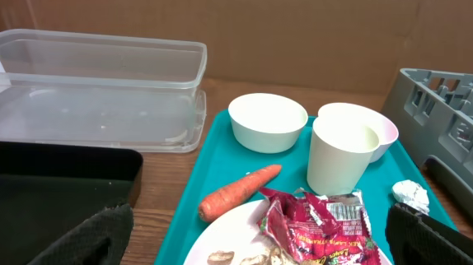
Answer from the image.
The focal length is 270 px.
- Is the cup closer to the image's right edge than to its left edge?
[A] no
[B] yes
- [B]
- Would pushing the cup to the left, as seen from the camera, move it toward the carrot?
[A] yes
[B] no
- [A]
